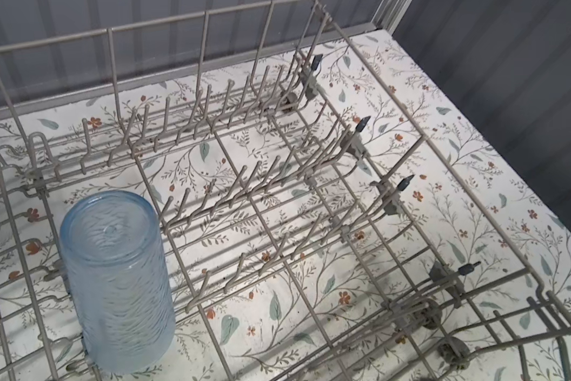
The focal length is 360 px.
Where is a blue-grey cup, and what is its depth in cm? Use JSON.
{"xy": [117, 283], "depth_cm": 24.3}
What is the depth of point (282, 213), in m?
0.491
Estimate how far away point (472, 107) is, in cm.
69.5
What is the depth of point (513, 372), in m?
0.442
